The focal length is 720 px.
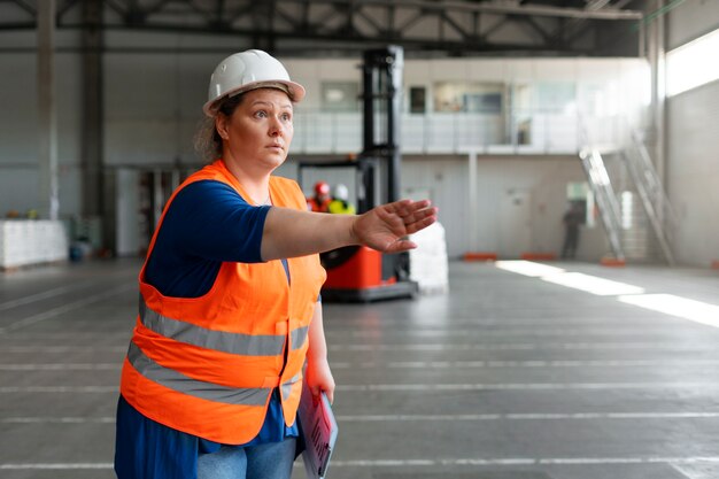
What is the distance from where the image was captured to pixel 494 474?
4145mm

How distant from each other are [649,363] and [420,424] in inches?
132

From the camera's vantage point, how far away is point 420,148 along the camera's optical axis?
2605 cm

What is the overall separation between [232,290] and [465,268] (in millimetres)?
20671

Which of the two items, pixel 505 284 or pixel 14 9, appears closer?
pixel 505 284

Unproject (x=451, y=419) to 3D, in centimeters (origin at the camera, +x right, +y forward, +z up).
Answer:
(68, 529, -132)

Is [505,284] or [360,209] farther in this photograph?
[505,284]

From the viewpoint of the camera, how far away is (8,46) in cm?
2944

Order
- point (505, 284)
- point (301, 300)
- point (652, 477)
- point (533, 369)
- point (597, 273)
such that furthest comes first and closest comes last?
point (597, 273) > point (505, 284) > point (533, 369) > point (652, 477) > point (301, 300)

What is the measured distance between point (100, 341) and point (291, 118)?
773cm

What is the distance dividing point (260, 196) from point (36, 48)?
103 ft

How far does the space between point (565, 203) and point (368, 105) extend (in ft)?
53.1

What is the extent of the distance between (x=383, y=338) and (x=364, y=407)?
3.28 meters

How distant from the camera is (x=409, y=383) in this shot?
648cm

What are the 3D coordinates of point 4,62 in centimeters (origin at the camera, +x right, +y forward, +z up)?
(-1456, 2948, 724)

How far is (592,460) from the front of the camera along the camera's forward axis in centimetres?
442

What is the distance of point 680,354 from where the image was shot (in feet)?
25.7

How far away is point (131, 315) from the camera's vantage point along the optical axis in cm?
1117

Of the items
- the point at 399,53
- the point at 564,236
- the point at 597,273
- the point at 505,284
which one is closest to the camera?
the point at 399,53

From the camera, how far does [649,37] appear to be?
25.0 meters

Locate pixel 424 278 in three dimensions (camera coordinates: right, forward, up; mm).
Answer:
(1279, 14195, -770)

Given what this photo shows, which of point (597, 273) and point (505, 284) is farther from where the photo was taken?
point (597, 273)

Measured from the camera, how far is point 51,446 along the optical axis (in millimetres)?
4719
